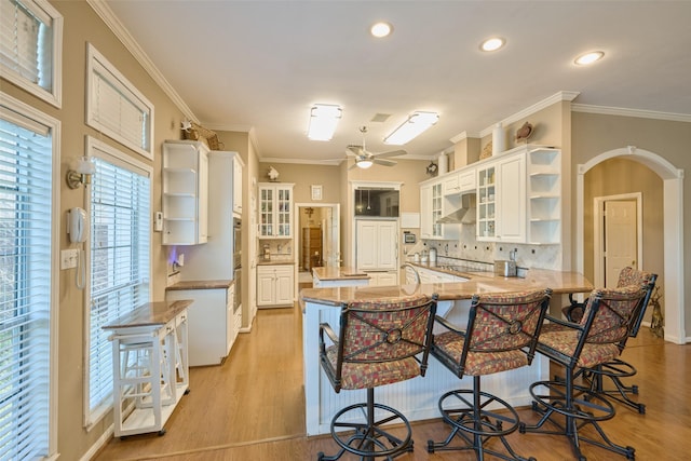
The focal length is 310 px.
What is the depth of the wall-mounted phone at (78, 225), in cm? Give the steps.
Opposite edges: (77, 207), (76, 243)
Actual span parallel to the image plane ≈ 21.3 cm
Span in pixels = √((77 − 76)² + (243 − 207)²) = 36 px
Depth = focal length × actual span / span in pixels = 310 × 21.3 / 36 = 183.4 cm
